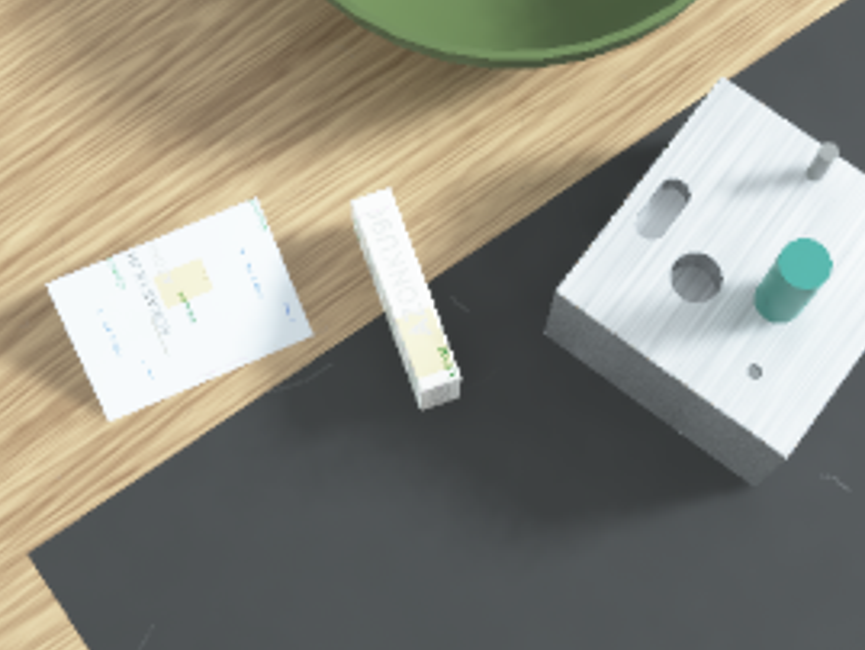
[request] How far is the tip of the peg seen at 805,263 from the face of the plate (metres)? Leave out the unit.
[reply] 0.04
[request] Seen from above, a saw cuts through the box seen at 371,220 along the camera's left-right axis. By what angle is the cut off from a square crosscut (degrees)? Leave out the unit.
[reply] 19
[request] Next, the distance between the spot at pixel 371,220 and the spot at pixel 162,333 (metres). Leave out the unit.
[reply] 0.08
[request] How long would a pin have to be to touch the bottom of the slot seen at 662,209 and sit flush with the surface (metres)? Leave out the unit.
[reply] 0.01
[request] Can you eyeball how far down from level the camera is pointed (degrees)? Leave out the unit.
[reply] 75
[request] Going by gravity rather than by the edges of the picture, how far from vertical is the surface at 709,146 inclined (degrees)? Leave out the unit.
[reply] 90
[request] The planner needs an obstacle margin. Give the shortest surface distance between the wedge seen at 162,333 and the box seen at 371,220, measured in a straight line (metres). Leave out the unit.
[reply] 0.03
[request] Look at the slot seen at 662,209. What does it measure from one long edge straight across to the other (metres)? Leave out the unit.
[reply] 0.01
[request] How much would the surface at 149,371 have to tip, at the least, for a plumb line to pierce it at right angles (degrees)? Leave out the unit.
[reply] 29
